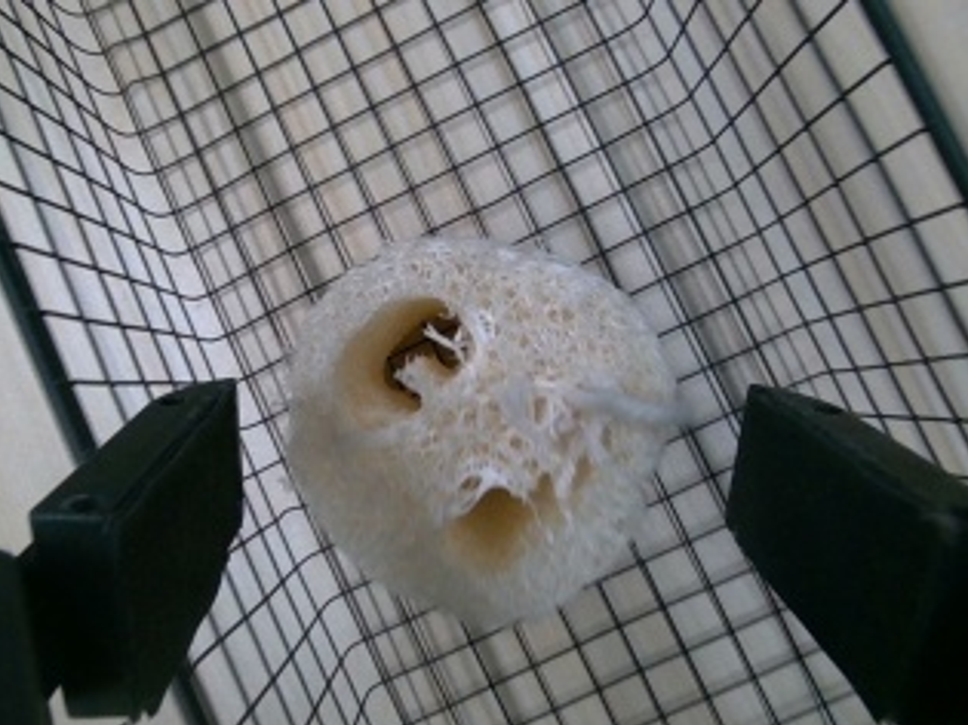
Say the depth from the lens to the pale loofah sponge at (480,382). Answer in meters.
0.10 meters.
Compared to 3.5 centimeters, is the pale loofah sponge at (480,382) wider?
yes
